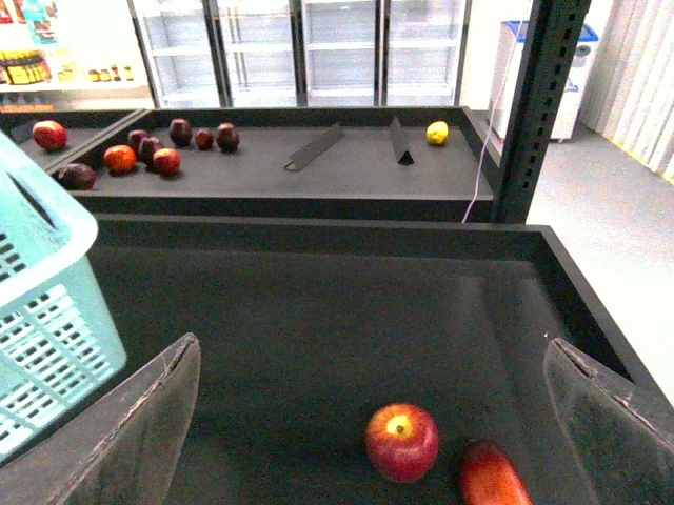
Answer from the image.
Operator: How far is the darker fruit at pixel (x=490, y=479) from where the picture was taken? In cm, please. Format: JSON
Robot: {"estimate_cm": 42.9}
